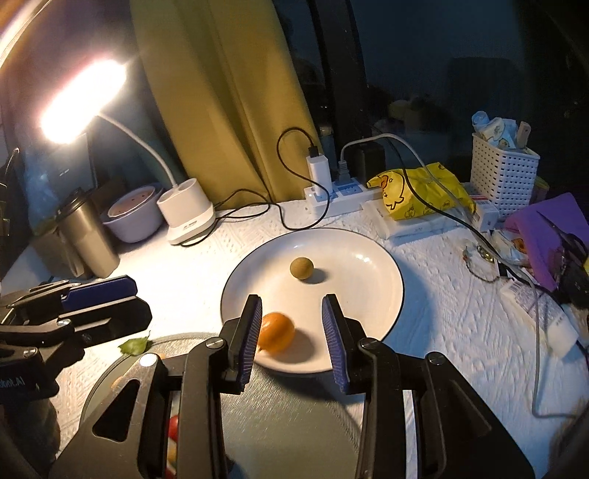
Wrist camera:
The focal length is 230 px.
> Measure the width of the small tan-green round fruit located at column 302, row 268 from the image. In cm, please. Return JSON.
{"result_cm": 2.6}
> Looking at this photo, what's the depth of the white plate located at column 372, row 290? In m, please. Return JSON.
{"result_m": 0.211}
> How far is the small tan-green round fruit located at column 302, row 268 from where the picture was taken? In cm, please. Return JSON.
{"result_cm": 24.3}
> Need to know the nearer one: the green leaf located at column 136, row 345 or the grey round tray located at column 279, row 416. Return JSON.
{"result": "grey round tray"}
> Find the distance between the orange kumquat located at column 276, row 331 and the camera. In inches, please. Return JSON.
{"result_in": 6.7}
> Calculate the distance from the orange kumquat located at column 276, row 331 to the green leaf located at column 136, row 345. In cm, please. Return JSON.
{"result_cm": 18.9}
